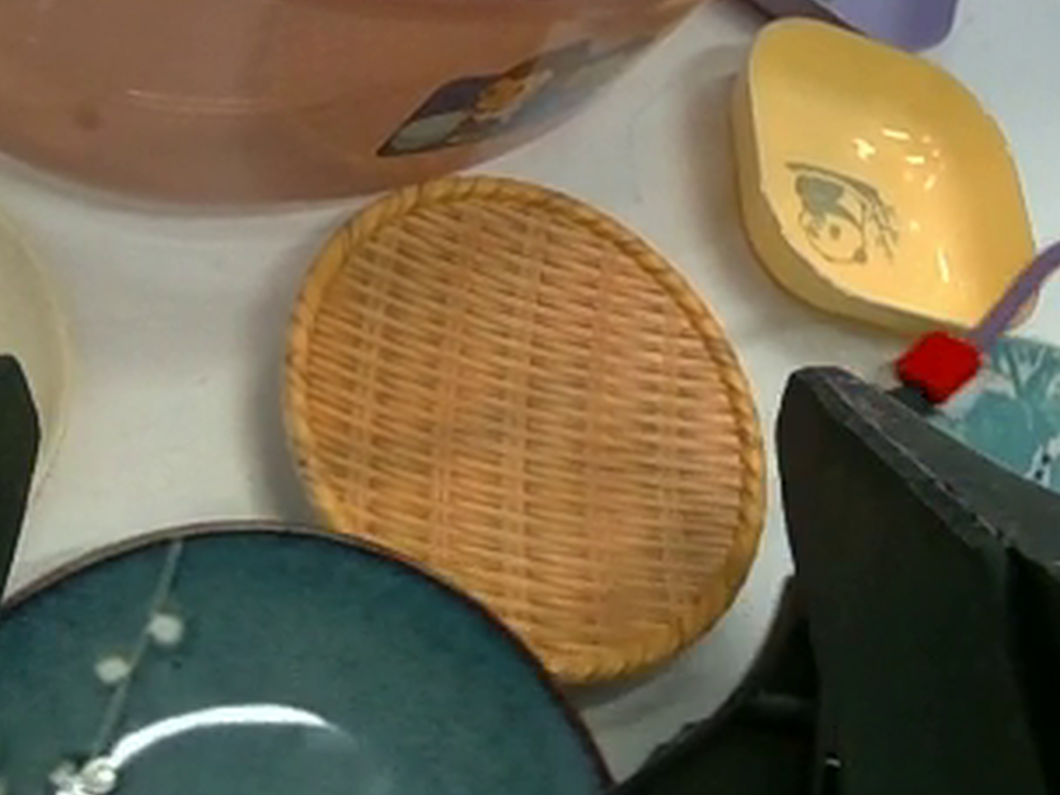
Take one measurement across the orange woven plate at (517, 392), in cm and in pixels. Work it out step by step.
Real size ≈ 17.5 cm
Edge pixels: (315, 269), (751, 558)
Size in the image = √((751 − 315)² + (558 − 269)²) = 523 px
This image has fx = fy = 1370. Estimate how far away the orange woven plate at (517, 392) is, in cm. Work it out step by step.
Distance from the camera = focal length × real size / size in the image = 1370 × 17.5 / 523 = 45.8 cm
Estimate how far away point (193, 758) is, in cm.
36.2
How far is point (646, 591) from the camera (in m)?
0.444
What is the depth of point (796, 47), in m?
0.602
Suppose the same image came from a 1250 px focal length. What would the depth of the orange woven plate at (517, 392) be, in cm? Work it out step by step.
Distance from the camera = focal length × real size / size in the image = 1250 × 17.5 / 523 = 41.8 cm
